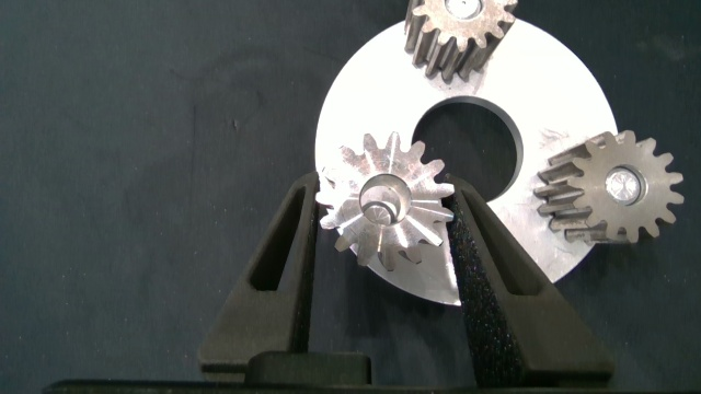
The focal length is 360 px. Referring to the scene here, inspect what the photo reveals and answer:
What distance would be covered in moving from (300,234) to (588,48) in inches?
6.95

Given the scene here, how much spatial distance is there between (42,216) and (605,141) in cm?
24.7

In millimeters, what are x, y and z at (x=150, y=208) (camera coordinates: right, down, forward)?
(-94, 6, 167)

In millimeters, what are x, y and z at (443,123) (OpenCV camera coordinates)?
(45, -36, 172)

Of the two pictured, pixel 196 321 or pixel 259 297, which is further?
pixel 196 321

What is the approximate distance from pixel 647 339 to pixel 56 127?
29.5 centimetres

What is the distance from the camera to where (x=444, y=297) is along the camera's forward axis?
0.511ft

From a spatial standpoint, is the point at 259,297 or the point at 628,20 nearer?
the point at 259,297

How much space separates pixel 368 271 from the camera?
0.534ft

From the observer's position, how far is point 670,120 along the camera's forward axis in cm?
17.0

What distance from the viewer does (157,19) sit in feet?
0.590

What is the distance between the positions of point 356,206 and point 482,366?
52 mm

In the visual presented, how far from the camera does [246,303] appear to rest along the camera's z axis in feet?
0.238

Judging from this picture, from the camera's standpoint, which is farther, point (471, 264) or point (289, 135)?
point (289, 135)

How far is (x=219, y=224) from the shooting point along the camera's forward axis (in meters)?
0.166

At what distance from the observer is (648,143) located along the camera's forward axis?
13.2 cm

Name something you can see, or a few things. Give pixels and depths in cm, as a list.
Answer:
- white carrier disc [547,99]: 16.6 cm

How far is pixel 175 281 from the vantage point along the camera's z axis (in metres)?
0.163
